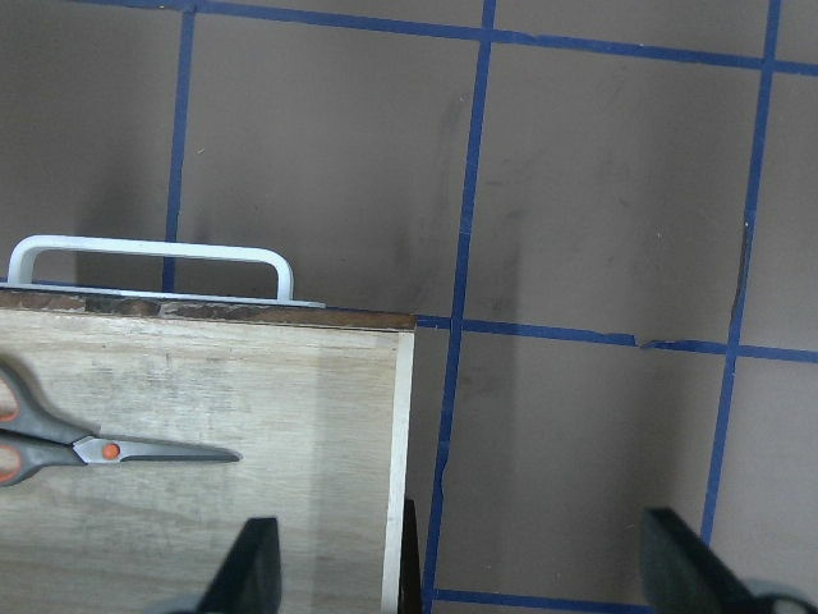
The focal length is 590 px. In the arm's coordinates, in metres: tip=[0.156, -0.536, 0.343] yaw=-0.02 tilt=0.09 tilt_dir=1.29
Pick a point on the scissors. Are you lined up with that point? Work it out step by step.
Scissors: pixel (35, 438)
Spot straight below the gripper: (420, 372)
Gap right in the picture ~ -0.248 m
Gap up in the picture ~ -0.022 m
Picture right, in the arm's axes = (cos(yaw), sin(yaw)) = (cos(-0.02), sin(-0.02)) = (1.000, -0.020)
Picture up, in the arm's axes = (-sin(yaw), cos(yaw)) = (0.020, 1.000)
Move = gap right * picture right + gap up * picture up = -0.248 * (1.000, -0.020) + (-0.022) * (0.020, 1.000) = (-0.248, -0.017) m
Goal = tip + move = (0.156, -0.536) + (-0.248, -0.017) = (-0.092, -0.553) m
Length of the move = sqrt((-0.248)**2 + (-0.017)**2) = 0.249 m
Lined up (within 0.02 m)? 0.249 >= 0.02, so no
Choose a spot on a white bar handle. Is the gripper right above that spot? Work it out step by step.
White bar handle: pixel (30, 248)
Spot straight below the gripper: (420, 372)
Gap right in the picture ~ -0.233 m
Gap up in the picture ~ 0.095 m
Picture right, in the arm's axes = (cos(yaw), sin(yaw)) = (cos(-0.02), sin(-0.02)) = (1.000, -0.020)
Picture up, in the arm's axes = (-sin(yaw), cos(yaw)) = (0.020, 1.000)
Move = gap right * picture right + gap up * picture up = -0.233 * (1.000, -0.020) + 0.095 * (0.020, 1.000) = (-0.231, 0.100) m
Goal = tip + move = (0.156, -0.536) + (-0.231, 0.100) = (-0.075, -0.436) m
Length of the move = sqrt((-0.231)**2 + 0.100**2) = 0.252 m
Lined up (within 0.02 m)? 0.252 >= 0.02, so no
